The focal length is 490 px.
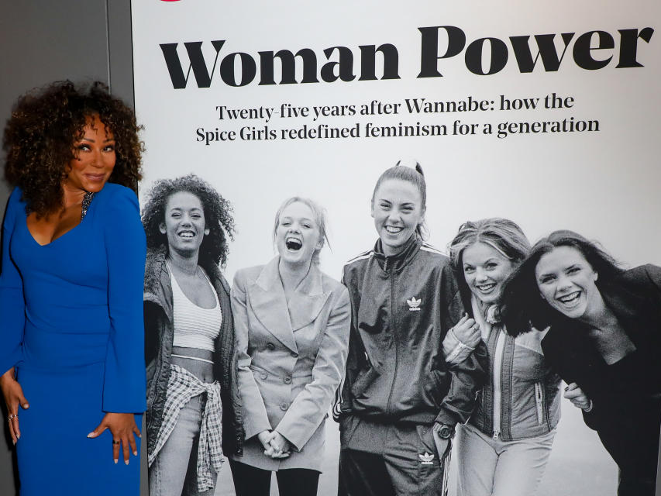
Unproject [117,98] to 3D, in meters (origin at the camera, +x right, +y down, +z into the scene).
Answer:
(-0.74, -0.52, 1.68)

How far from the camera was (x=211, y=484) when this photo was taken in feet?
5.98

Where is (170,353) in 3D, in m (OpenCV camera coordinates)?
(-0.58, 0.38, 1.77)

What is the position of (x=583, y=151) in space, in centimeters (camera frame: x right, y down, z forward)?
(81, -31, 162)

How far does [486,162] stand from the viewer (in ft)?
5.39

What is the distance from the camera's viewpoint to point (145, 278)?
5.78 feet

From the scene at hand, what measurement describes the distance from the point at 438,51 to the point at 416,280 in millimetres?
750

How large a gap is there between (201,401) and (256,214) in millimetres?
711

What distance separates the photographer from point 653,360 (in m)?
1.68

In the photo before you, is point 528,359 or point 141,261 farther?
point 528,359

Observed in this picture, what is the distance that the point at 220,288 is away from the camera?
1765mm

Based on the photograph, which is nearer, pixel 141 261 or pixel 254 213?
pixel 141 261

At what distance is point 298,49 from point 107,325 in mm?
1067

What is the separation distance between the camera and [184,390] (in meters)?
1.78

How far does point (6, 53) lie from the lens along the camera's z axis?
1715 millimetres

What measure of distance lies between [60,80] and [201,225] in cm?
71

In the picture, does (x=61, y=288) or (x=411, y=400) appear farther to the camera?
(x=411, y=400)

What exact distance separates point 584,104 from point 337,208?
0.86 meters

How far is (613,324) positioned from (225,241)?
1.35 m

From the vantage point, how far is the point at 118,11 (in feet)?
5.50

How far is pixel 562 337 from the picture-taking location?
169cm
